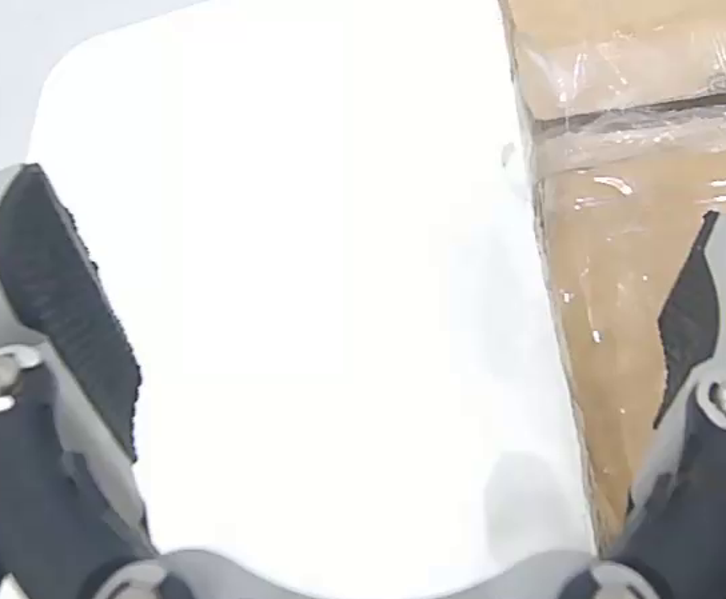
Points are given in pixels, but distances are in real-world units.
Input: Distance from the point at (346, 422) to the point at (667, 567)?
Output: Close to 29.0 centimetres.
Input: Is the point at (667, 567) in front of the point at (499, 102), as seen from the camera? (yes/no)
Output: yes
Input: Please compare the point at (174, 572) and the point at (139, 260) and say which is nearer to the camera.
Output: The nearer one is the point at (174, 572).
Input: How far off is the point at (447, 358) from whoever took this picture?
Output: 35.0 centimetres, roughly.
